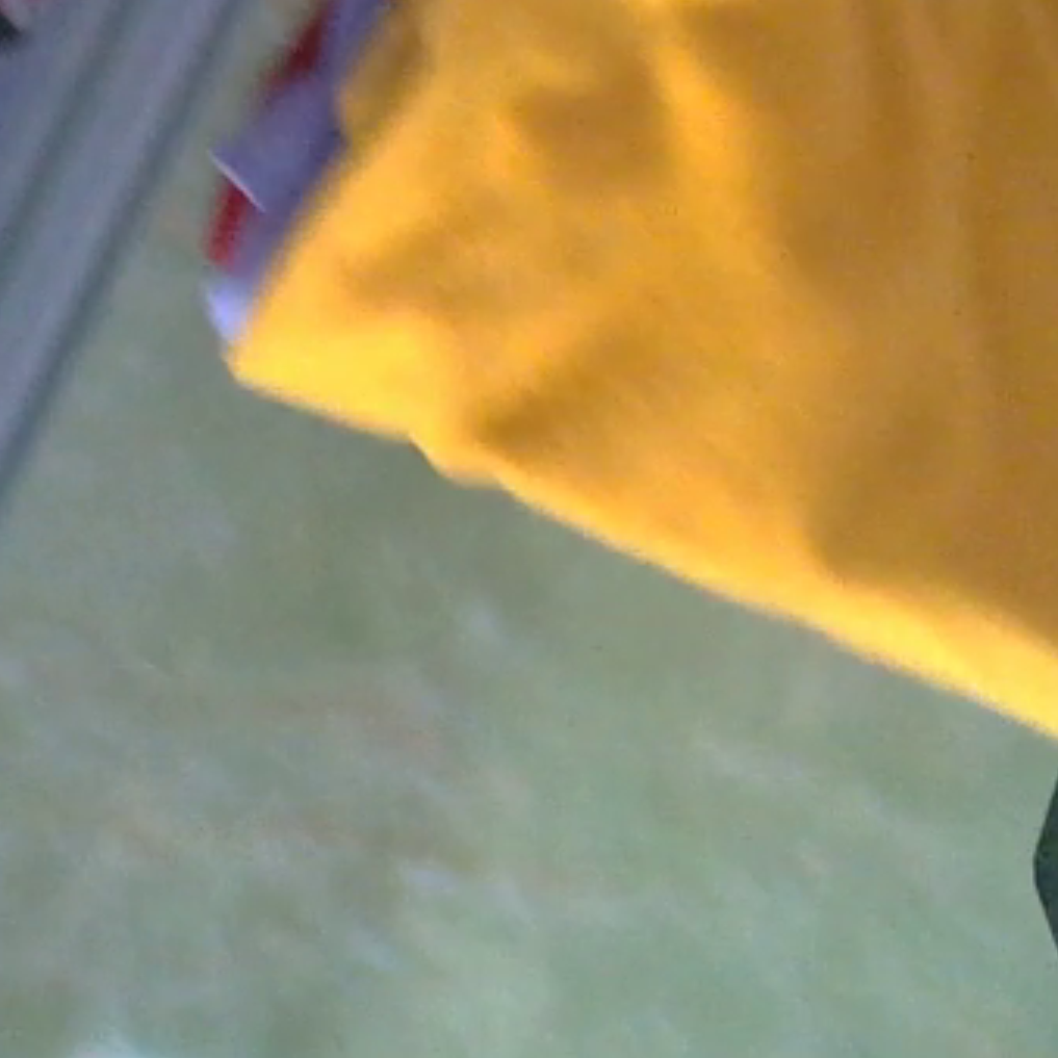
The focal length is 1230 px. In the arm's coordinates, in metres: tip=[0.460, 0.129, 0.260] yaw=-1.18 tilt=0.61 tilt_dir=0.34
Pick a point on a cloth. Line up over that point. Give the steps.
Cloth: pixel (806, 213)
Where the gripper would land: (413, 546)
Offset right in the image: about 0.074 m
Offset up in the image: about 0.071 m
Image right, in the arm's axes = (cos(yaw), sin(yaw)) = (cos(-1.18), sin(-1.18)) = (0.381, -0.925)
Image up, in the arm's axes = (-sin(yaw), cos(yaw)) = (0.925, 0.381)
Move = offset right * image right + offset up * image up = 0.074 * (0.381, -0.925) + 0.071 * (0.925, 0.381) = (0.094, -0.041) m
Target = tip + move = (0.460, 0.129) + (0.094, -0.041) = (0.554, 0.088) m
Length of the move = sqrt(0.094^2 + (-0.041)^2) = 0.103 m
Already lined up (within 0.02 m)? 0.103 >= 0.02, so no
